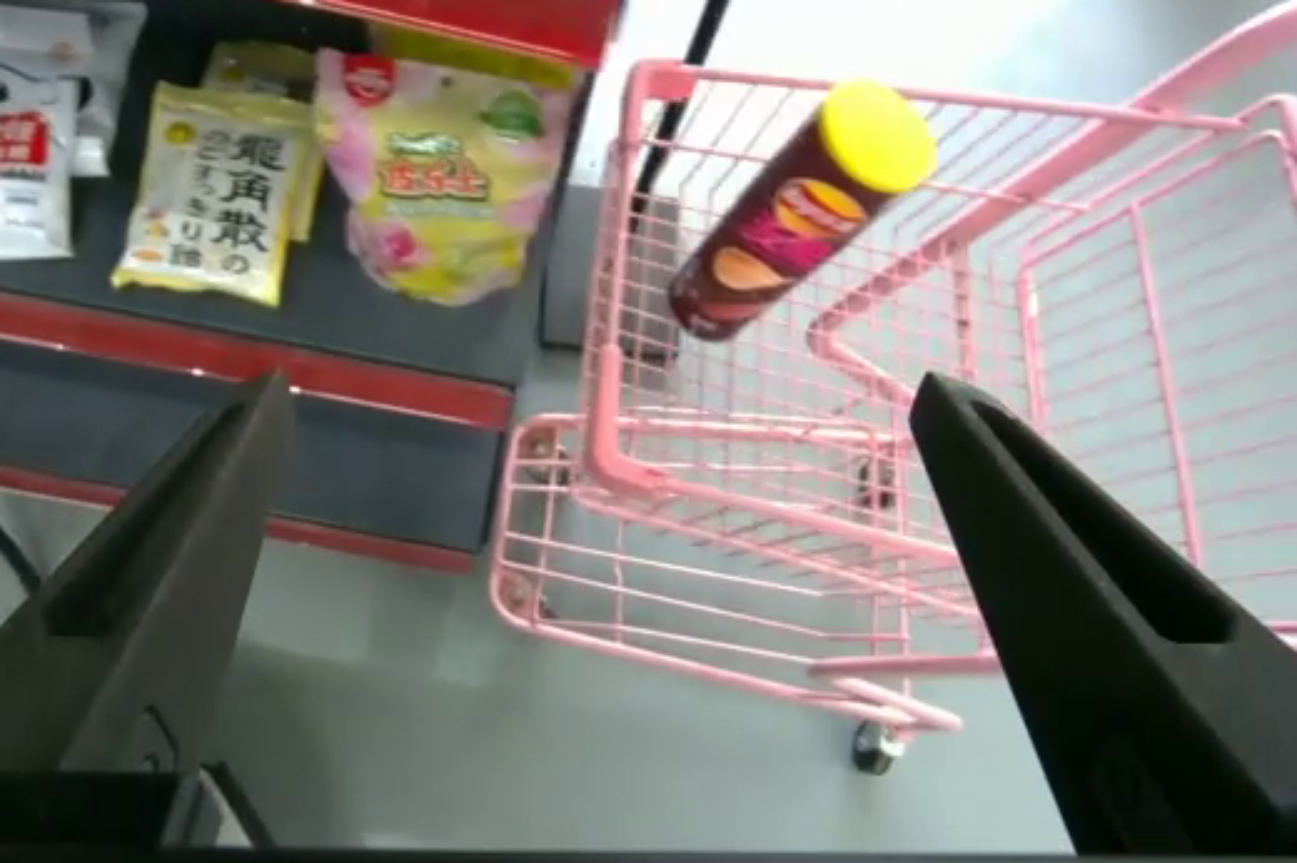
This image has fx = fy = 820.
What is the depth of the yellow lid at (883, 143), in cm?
43.9
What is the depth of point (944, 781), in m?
1.15
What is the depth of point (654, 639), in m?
1.11
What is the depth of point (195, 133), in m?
0.68
